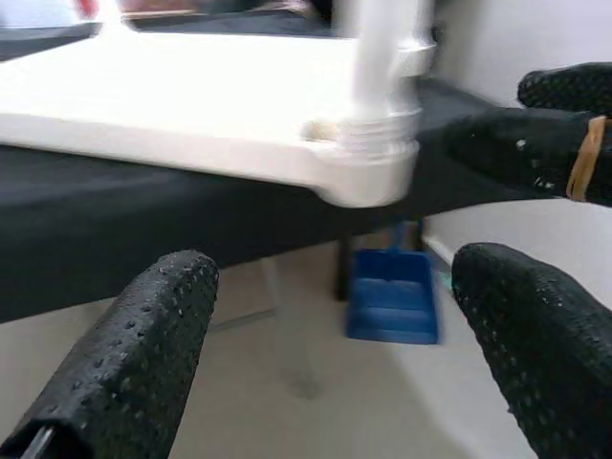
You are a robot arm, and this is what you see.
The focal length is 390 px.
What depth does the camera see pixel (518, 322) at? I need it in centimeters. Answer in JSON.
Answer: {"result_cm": 7.6}
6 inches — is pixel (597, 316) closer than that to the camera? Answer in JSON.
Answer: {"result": true}
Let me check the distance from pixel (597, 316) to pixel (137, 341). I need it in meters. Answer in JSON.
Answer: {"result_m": 0.076}
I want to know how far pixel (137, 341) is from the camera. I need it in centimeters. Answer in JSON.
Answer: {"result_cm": 6.2}
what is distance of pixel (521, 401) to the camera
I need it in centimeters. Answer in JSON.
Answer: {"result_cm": 7.3}
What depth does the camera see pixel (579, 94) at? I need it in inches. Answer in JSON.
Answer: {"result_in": 7.5}
